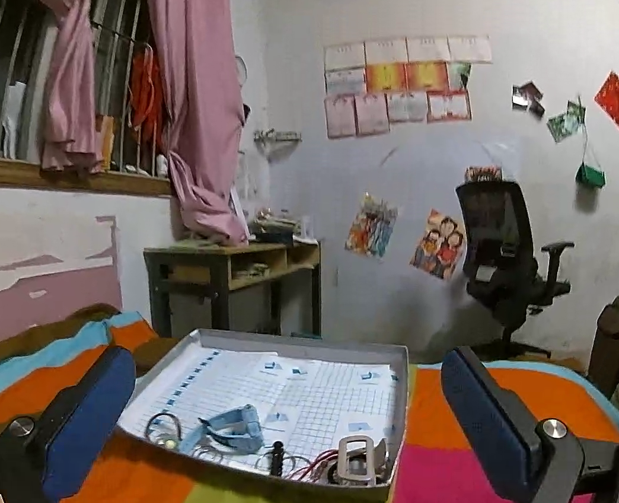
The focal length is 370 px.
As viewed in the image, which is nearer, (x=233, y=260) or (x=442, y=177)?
(x=233, y=260)

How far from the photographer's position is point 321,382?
486mm

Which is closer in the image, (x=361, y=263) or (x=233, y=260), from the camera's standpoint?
(x=233, y=260)

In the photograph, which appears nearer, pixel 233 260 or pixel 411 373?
pixel 411 373

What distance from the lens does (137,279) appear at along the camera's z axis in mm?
1342

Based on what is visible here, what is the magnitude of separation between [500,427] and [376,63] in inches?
99.15

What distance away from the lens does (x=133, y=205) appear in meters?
1.319

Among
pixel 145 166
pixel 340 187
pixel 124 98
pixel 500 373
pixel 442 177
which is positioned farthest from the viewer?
pixel 340 187

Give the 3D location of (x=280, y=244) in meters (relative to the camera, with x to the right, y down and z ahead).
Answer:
(-0.134, -0.032, 1.705)

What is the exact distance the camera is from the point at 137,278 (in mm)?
1335

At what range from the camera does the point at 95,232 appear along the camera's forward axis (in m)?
1.140

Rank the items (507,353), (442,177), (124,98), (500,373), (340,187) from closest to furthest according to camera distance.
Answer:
(500,373) < (124,98) < (507,353) < (442,177) < (340,187)

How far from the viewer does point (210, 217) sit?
1498 mm

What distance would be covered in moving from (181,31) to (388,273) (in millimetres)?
1812

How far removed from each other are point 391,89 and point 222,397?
2223 millimetres

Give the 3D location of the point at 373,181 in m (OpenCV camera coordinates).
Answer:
(0.407, -0.439, 2.265)

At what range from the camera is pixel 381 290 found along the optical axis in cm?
229.1

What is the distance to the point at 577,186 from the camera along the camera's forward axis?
1.801m

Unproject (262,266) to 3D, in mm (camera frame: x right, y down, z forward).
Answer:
(-207, 67, 1599)

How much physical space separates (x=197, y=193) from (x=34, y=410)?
3.752ft

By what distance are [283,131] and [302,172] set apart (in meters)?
0.335

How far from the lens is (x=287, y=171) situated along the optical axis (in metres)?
2.455

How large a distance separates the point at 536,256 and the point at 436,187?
768 mm
